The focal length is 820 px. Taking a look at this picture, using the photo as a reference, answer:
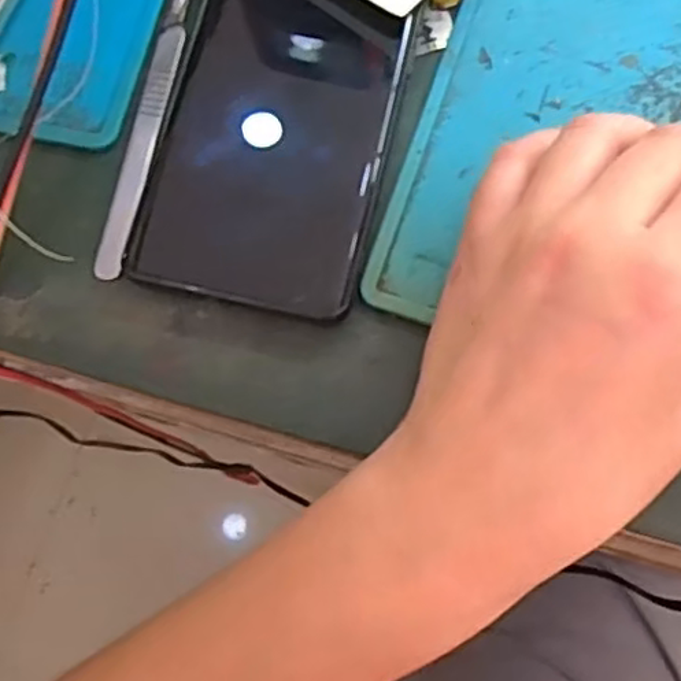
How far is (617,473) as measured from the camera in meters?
0.20

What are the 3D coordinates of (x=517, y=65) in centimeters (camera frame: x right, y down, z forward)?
(6.4, -9.9, 28.7)

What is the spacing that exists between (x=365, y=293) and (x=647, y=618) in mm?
278

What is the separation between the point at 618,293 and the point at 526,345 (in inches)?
1.03

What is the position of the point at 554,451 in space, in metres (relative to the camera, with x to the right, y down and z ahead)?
(0.053, 0.027, 0.202)

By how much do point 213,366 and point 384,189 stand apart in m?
0.08

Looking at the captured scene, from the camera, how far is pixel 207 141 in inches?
11.30

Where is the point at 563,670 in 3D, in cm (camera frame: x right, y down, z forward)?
(11.9, 17.3, 43.7)

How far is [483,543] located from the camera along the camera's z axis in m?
0.21

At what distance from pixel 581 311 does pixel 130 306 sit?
0.487 ft

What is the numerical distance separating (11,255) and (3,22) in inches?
3.57

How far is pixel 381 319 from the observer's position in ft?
0.89

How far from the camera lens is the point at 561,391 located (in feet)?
0.66

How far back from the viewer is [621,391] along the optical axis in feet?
0.65

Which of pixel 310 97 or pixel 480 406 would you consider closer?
pixel 480 406

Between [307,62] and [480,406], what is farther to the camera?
[307,62]

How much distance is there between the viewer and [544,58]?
0.29 meters

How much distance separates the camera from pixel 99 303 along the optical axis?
275mm

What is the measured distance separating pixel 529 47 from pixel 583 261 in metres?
0.12

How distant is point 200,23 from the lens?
11.79 inches

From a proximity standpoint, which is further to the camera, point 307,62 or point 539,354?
point 307,62
